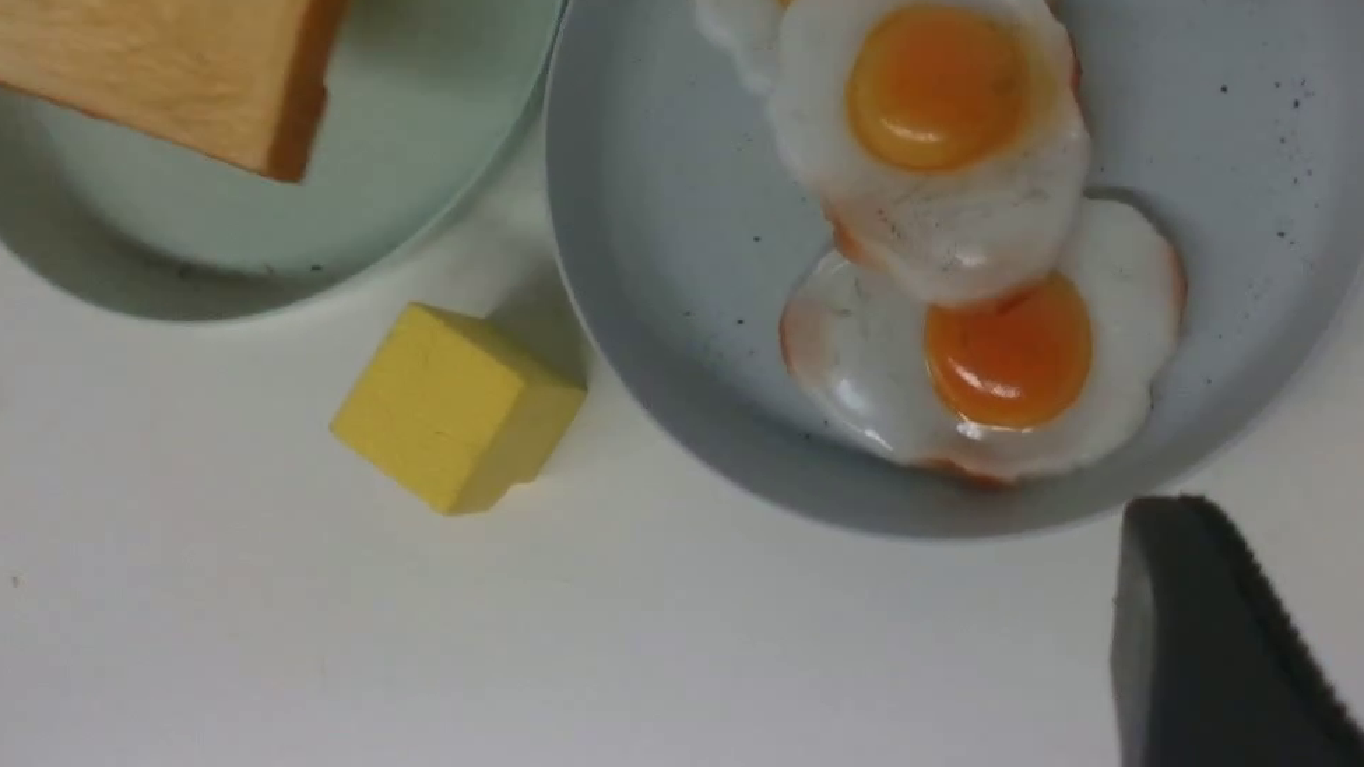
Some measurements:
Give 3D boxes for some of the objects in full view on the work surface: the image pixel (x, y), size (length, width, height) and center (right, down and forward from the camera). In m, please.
yellow cube: [456, 412]; [0.038, 0.038, 0.036]; [-0.047, 0.006, 0.305] m

